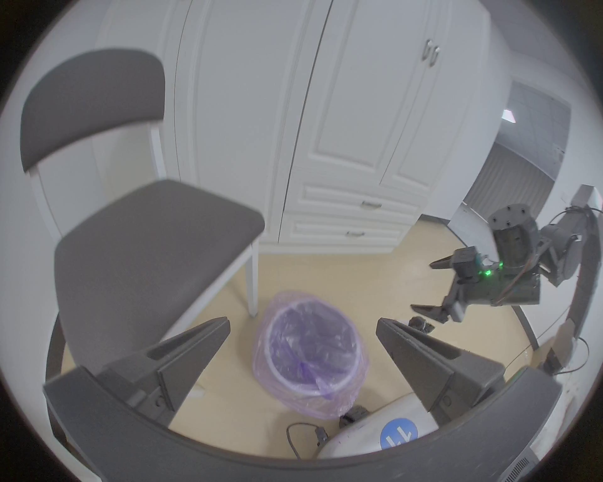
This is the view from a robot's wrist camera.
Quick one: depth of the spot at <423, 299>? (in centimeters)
79.6
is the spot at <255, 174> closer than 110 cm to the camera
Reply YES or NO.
YES
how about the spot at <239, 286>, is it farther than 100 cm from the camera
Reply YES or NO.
NO
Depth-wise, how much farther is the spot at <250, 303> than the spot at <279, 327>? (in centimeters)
13.5
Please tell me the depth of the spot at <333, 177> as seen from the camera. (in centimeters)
59.5
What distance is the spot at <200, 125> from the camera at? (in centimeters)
38.0
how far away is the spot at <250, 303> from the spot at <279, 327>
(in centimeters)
17.6
